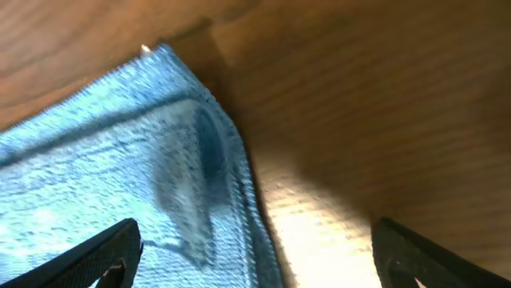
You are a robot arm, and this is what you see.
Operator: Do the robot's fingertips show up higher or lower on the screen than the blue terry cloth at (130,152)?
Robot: lower
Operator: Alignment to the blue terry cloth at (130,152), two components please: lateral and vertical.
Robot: left 5.9 cm; up 1.6 cm
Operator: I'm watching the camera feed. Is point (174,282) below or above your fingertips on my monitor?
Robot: below
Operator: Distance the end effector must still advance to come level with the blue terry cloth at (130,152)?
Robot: 3.8 cm
